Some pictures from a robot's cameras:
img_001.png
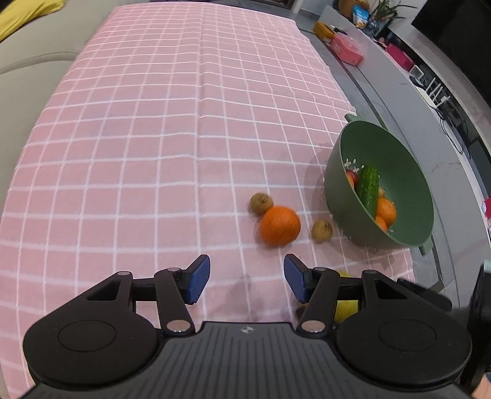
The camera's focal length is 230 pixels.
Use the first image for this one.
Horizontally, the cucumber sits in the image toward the right.
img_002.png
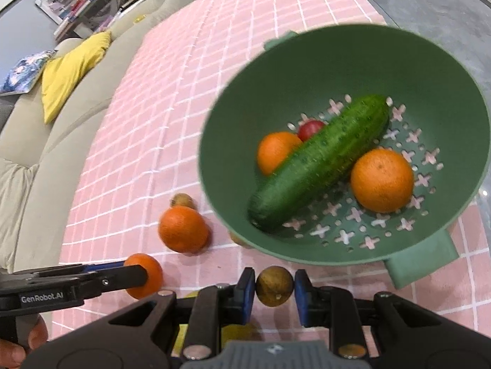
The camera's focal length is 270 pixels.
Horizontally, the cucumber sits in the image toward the right.
